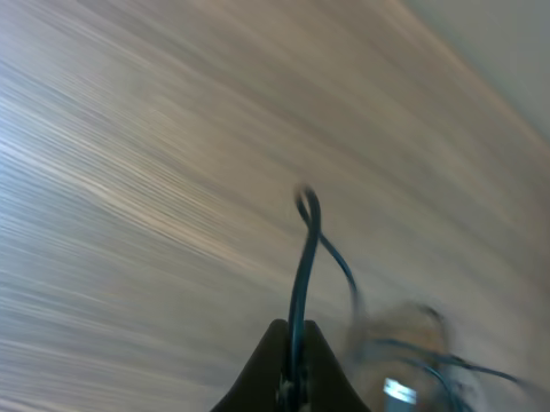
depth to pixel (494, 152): 48.1 cm.
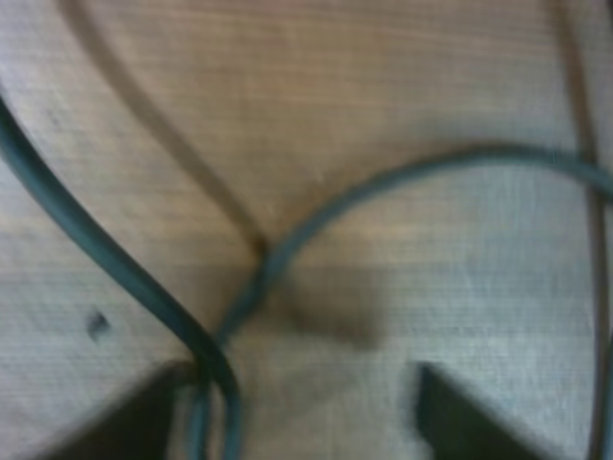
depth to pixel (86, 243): 8.4 cm.
